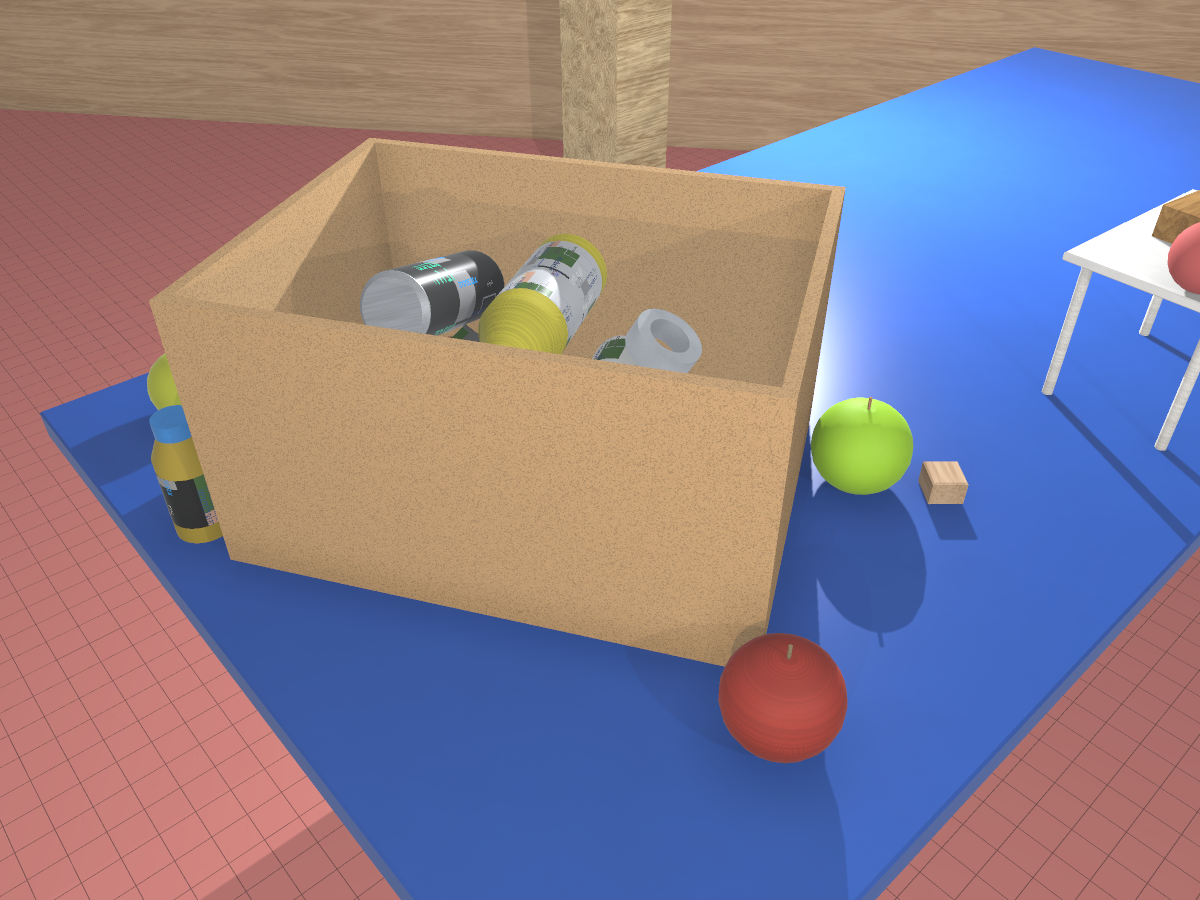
### What is the distance between the camera and the bottle located at (546, 297)? Roughly is fine.
Estimated at 69 centimeters.

### What is the distance between the camera and the block located at (943, 482)? Roughly is fine.
Estimated at 78 centimeters.

### What is the distance between the camera and the spot at (832, 107)? Roughly is fine.
Estimated at 349 centimeters.

### What is the distance between the camera and the spot at (137, 358)? Roughly is fine.
Estimated at 248 centimeters.

